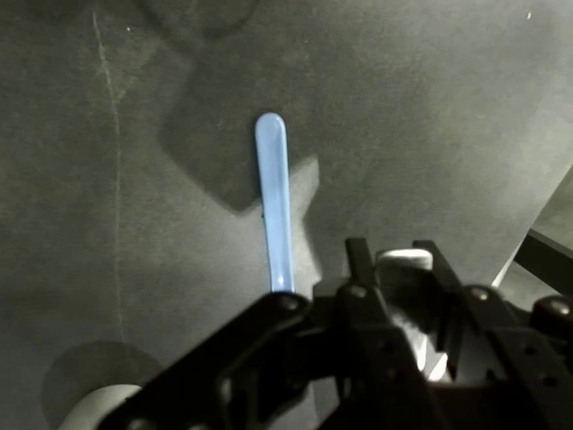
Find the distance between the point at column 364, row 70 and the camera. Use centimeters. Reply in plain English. The distance from the camera to the point at column 364, row 70 is 27.1 centimeters.
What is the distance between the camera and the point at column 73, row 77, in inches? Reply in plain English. The point at column 73, row 77 appears at a camera distance of 10.7 inches.
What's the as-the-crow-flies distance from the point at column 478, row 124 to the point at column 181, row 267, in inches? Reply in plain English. The distance from the point at column 478, row 124 to the point at column 181, row 267 is 7.9 inches.
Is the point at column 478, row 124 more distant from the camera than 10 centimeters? Yes
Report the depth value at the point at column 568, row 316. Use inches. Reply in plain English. The point at column 568, row 316 sits 4.4 inches from the camera.
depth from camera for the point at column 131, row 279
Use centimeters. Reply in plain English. The range from the camera to the point at column 131, row 279 is 29.9 centimeters.
